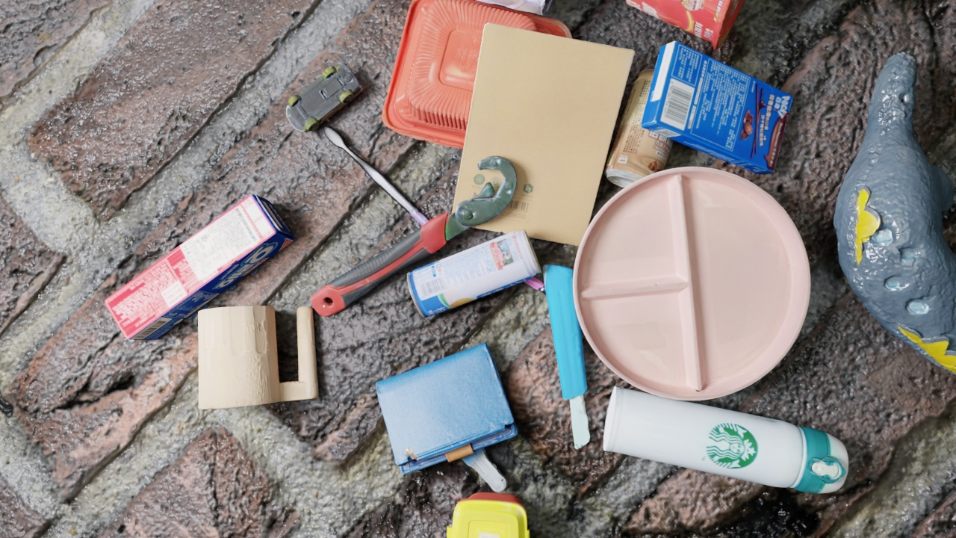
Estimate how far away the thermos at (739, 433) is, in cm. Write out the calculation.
Edge pixels: (605, 416), (848, 469)
True size parallel to the image plane: about 24.6 cm
Apparent size = sqrt((848 - 605)^2 + (469 - 416)^2) = 249 px
Focal length: about 690 px
Depth = focal length * true size / apparent size = 690 * 24.6 / 249 = 68.2 cm
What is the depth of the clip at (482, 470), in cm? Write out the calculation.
Edge pixels: (472, 453), (500, 492)
True size parallel to the image plane: about 5.0 cm
Apparent size = sqrt((500 - 472)^2 + (492 - 453)^2) = 48 px
Depth = focal length * true size / apparent size = 690 * 5.0 / 48 = 71.9 cm
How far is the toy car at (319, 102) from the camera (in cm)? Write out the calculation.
Edge pixels: (290, 123), (353, 72)
True size parallel to the image plane: about 9.1 cm
Apparent size = sqrt((353 - 290)^2 + (123 - 72)^2) = 81 px
Depth = focal length * true size / apparent size = 690 * 9.1 / 81 = 77.5 cm
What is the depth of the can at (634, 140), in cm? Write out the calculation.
Edge pixels: (652, 70), (614, 184)
True size parallel to the image plane: about 12.6 cm
Apparent size = sqrt((652 - 614)^2 + (184 - 70)^2) = 120 px
Depth = focal length * true size / apparent size = 690 * 12.6 / 120 = 72.5 cm
